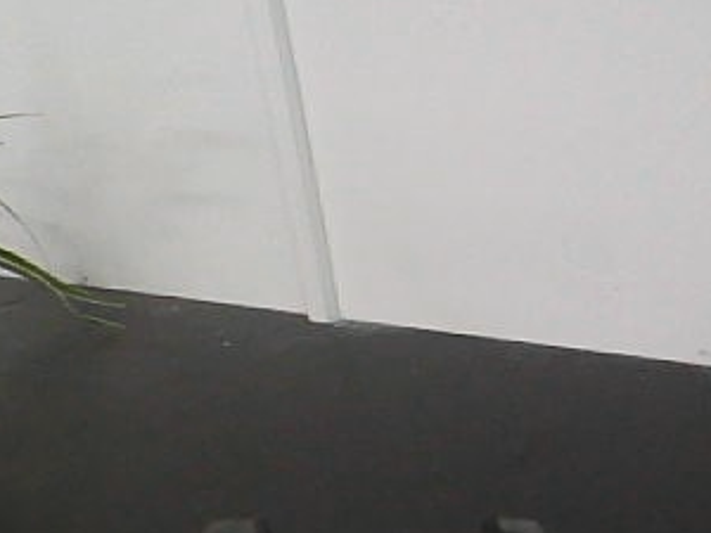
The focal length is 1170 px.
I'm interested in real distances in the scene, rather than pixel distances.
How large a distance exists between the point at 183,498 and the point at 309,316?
35.5 centimetres

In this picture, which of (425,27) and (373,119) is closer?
(425,27)

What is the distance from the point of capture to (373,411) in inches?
31.26

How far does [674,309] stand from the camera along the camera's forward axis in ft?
2.571

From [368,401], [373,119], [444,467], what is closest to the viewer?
[444,467]

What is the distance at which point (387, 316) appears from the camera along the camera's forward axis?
0.987 metres

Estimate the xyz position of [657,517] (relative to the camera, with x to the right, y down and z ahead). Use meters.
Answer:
(0.153, 0.128, 0.585)

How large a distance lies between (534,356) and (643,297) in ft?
0.310

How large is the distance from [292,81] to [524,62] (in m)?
0.240

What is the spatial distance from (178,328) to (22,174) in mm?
385

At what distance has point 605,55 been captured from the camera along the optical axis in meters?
0.761

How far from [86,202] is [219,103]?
28.4 cm

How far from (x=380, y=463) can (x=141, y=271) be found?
59.3cm

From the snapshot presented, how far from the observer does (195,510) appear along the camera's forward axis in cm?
69.0

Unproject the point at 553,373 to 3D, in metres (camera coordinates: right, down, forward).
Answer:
(0.138, 0.075, 0.808)

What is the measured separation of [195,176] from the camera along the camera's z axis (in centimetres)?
112.2

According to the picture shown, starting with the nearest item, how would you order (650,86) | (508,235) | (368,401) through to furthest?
(650,86)
(368,401)
(508,235)

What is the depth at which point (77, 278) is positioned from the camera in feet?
4.390

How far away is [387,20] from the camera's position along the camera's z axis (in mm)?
887

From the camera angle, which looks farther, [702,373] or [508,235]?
[508,235]

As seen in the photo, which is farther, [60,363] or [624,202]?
[60,363]

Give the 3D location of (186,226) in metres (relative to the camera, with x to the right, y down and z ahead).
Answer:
(-0.167, -0.039, 1.156)

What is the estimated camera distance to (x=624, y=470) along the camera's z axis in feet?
2.105
